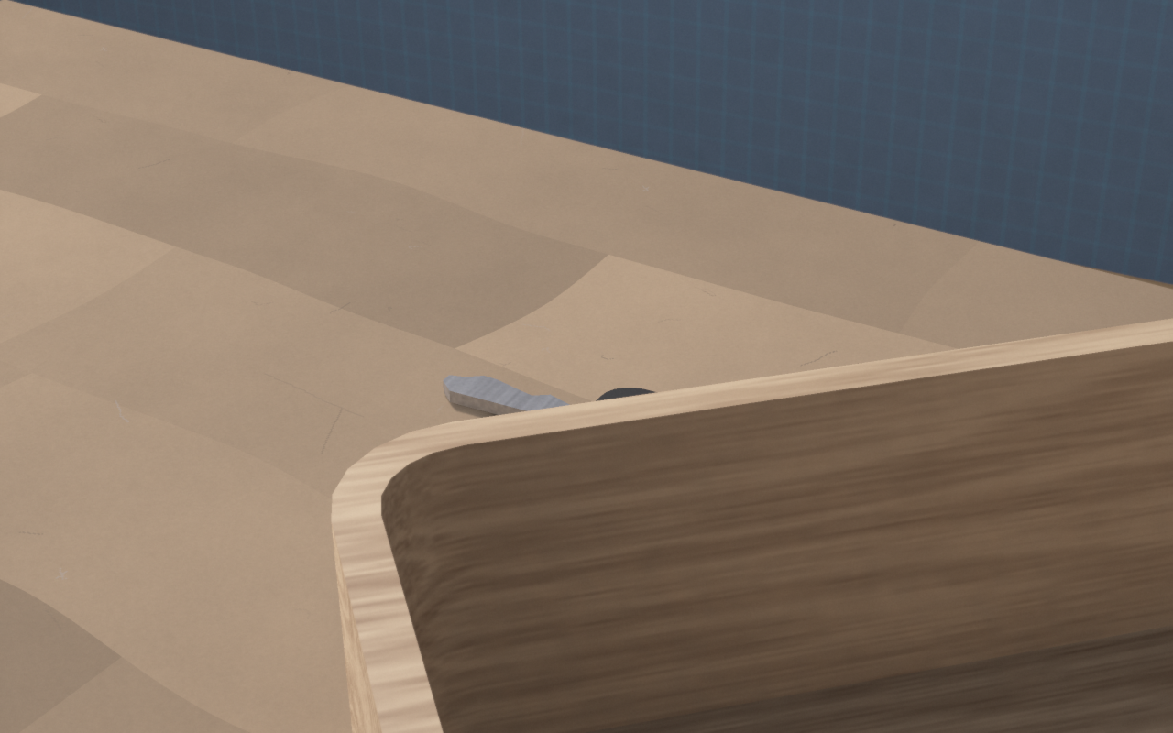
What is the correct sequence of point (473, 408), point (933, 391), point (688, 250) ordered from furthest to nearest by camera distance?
point (688, 250), point (473, 408), point (933, 391)

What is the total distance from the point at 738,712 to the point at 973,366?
58 mm

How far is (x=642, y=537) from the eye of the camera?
0.777ft

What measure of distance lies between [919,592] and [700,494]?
0.127ft

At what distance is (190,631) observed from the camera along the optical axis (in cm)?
27.6

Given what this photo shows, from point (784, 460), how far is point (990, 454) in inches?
1.16

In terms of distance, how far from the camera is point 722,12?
2572 millimetres

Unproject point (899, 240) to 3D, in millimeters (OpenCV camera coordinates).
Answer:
(66, -27, 388)

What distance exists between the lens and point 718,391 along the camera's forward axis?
0.765ft

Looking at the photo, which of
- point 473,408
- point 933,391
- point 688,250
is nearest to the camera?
point 933,391

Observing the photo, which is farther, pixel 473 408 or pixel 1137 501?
pixel 473 408

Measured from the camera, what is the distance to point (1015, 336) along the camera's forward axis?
1.153 feet

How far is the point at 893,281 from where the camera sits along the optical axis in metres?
0.372

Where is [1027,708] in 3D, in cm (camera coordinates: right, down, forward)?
(6.1, 4.7, 25.3)

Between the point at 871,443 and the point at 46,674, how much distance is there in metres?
0.124

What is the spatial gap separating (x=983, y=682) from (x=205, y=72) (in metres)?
0.297

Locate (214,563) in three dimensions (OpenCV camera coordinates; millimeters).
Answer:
(-59, 31, 291)

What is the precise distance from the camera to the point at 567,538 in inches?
9.20

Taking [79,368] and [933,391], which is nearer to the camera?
[933,391]

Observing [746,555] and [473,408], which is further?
[473,408]

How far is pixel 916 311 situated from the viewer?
1.184ft

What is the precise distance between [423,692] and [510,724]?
65mm

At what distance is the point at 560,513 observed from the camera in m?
0.232
